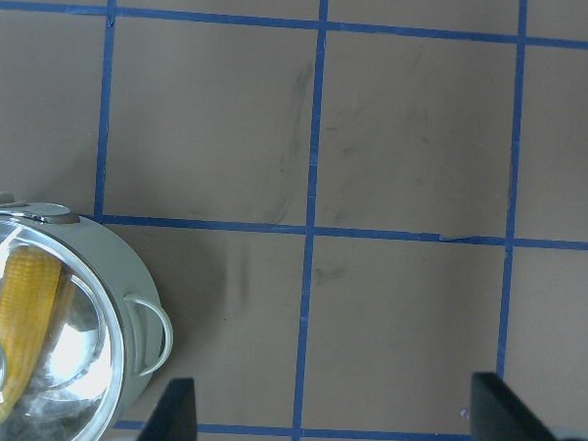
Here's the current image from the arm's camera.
**Say which is more distant from the camera: the pot located at (113, 276) or pixel (274, 321).**
pixel (274, 321)

**What's the depth of pixel (274, 235) in this frame? Give it in cm.**
52.7

**please estimate depth for pixel (54, 0)
Give it in cm.**
51.1

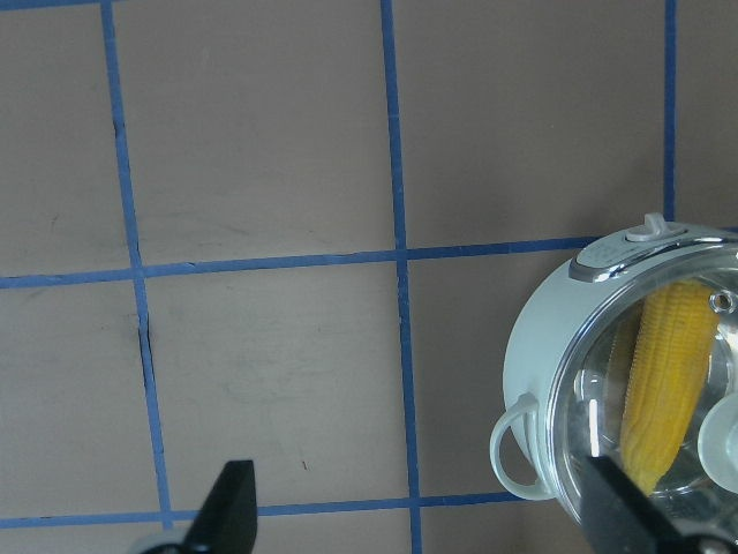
**Say which is more distant from the camera: the pot located at (540, 346) or pixel (476, 284).**
pixel (476, 284)

**What's the depth of pixel (307, 463) in this frame? Give it in cm.**
50.5

**please estimate depth for pixel (336, 361)
Give it in cm.**
49.3

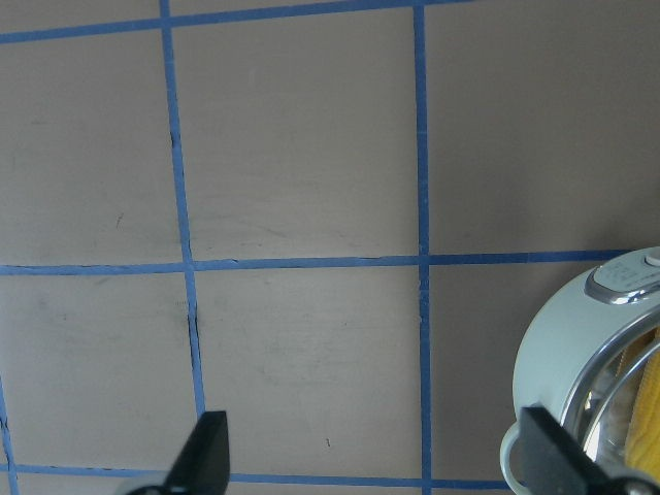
**Say which is more distant from the camera: pixel (464, 15) or the pot located at (562, 352).**
pixel (464, 15)

**What's the depth of pixel (516, 168) in this frame? Give it in cm.**
44.3

**please estimate depth for pixel (376, 59)
Give it in cm.**
44.2

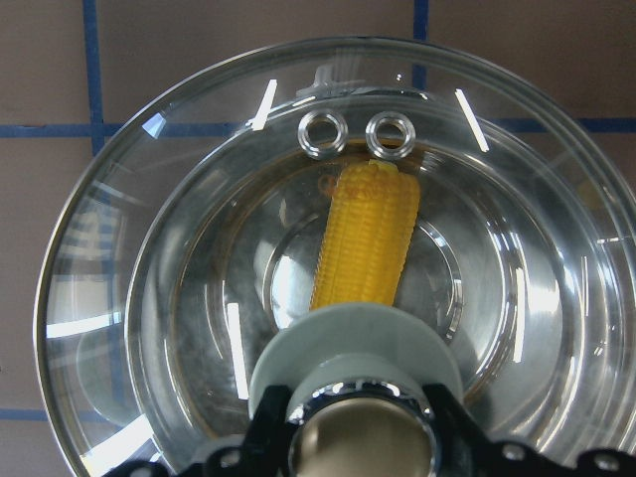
**Say which is more distant from the camera: pixel (517, 328) or pixel (156, 237).**
pixel (517, 328)

**What's the depth of pixel (329, 330) in this frame? Give it in cm.**
14.3

**please estimate depth for the corn located at (368, 239)
Give it in cm.**
25.4

